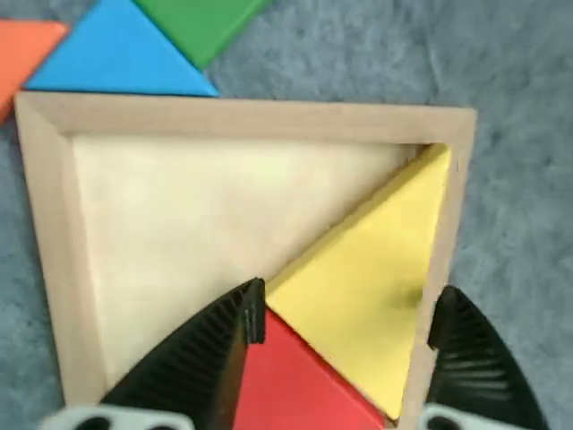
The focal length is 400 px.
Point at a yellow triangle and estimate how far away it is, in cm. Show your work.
Location: (376, 270)
Edge pixels: (299, 258), (426, 284)
Apparent size = √((426 − 299)² + (284 − 258)²) = 130 px
Actual size ≈ 4.1 cm
Distance = focal length × actual size ÷ apparent size = 400 × 4.1 ÷ 130 = 12.6 cm
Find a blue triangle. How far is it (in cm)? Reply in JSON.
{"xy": [121, 54], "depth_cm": 9.9}
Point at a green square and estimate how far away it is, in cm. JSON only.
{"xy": [201, 21], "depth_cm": 9.9}
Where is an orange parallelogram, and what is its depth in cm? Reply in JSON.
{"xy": [22, 46], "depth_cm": 9.6}
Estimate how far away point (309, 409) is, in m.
0.136
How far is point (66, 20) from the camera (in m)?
0.104
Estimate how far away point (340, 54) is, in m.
0.112
